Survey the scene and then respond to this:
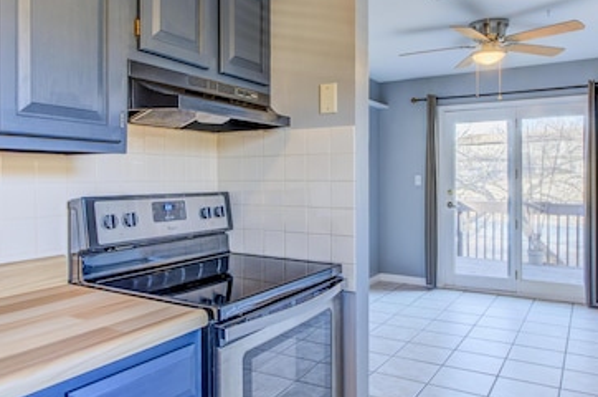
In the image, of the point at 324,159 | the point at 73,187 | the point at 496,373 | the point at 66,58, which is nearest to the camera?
the point at 66,58

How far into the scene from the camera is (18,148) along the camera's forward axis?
4.20 ft

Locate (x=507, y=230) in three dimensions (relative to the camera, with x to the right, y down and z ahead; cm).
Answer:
(217, 33, 510)

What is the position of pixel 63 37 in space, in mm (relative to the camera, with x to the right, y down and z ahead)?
(-659, -450, 1347)

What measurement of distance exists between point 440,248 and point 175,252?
13.1ft

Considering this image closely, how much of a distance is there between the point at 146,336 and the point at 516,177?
4682 mm

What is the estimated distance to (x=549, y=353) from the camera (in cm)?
347

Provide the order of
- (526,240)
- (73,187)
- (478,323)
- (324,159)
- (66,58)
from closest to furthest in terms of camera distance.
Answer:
(66,58) < (73,187) < (324,159) < (478,323) < (526,240)

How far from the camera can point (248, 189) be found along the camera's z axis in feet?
7.36

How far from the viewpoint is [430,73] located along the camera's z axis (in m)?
5.23

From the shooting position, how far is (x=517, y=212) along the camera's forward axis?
5.03 meters

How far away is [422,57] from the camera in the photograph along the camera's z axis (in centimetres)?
450

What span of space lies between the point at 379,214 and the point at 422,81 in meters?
1.57

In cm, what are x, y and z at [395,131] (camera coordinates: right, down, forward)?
(110, -77, 559)

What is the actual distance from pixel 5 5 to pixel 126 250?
908 millimetres

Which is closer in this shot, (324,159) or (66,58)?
(66,58)

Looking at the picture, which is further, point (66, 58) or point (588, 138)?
point (588, 138)

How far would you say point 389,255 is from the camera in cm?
573

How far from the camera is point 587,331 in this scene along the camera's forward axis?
394cm

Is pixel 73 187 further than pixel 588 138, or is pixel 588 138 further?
pixel 588 138

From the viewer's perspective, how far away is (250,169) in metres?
2.24

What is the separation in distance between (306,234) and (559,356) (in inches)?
94.8

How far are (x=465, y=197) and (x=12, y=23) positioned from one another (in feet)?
15.8
